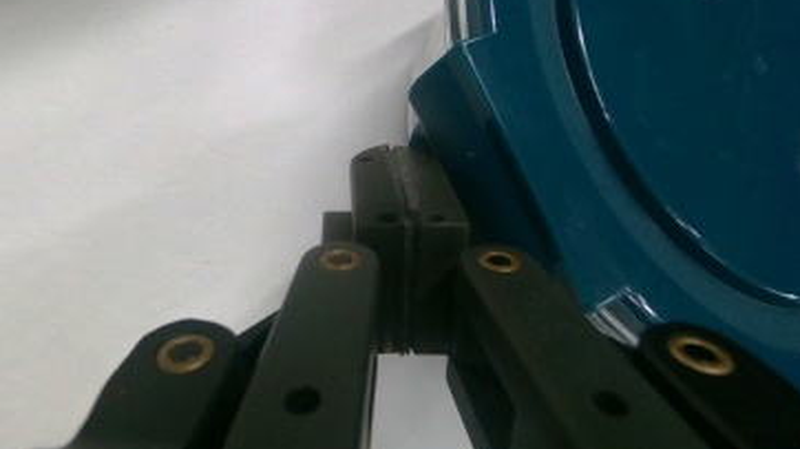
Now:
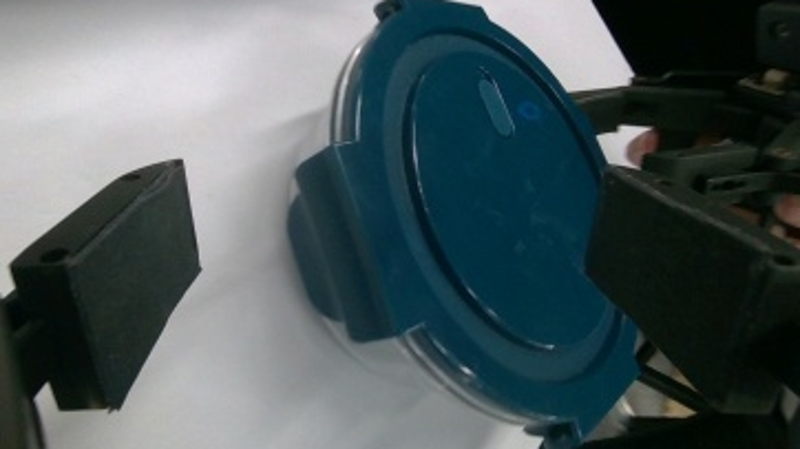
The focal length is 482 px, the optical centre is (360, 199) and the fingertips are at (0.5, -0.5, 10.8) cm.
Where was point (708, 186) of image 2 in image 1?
out of view
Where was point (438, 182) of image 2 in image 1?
[621, 75]
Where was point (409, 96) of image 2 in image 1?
out of view
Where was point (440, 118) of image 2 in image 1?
out of view
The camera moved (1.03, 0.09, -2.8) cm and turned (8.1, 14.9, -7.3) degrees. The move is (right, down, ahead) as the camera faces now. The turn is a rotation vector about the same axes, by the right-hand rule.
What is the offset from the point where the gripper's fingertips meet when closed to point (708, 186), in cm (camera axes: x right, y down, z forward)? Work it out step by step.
In image 1: out of view, so can't triangulate
Depth by eye ≈ 18.3 cm
Right of the camera ≈ 13.4 cm
Down from the camera ≈ -0.5 cm
Offset = (right, down, depth) - fingertips = (13.4, -0.5, 18.3) - (0.5, -0.5, 10.8) = (12.9, 0.0, 7.5) cm
Would closing now pinch that exact spot? no
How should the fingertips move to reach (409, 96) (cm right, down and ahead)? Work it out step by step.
In image 1: out of view, so can't triangulate
Depth by eye ≈ 14.8 cm
Right of the camera = (x - centre x) * depth / focal length = (409 - 360) * 14.8 / 482 = 1.5 cm
Down from the camera = (y - centre y) * depth / focal length = (96 - 199) * 14.8 / 482 = -3.2 cm
Offset = (right, down, depth) - fingertips = (1.5, -3.2, 14.8) - (0.5, -0.5, 10.8) = (1.0, -2.7, 4.0) cm
Would closing now pinch that exact spot? no
